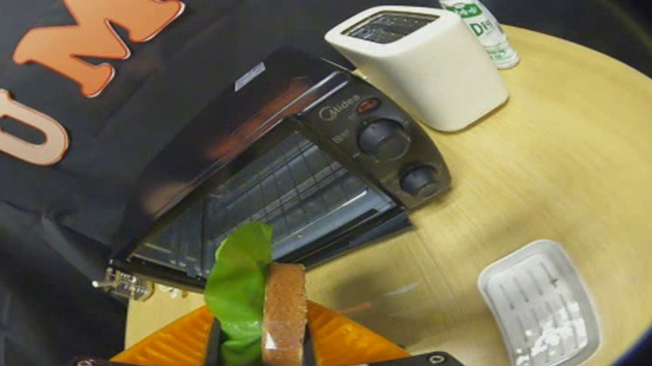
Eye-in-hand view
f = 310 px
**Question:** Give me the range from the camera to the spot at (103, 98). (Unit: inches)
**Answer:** 21.6 inches

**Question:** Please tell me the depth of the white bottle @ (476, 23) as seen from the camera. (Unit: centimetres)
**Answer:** 30.9 centimetres

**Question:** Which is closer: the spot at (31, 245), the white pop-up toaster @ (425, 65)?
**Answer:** the white pop-up toaster @ (425, 65)

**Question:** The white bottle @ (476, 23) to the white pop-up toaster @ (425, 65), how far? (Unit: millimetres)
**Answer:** 160 millimetres

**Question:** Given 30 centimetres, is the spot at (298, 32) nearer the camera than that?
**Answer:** no

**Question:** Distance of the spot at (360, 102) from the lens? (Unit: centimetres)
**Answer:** 20.1 centimetres

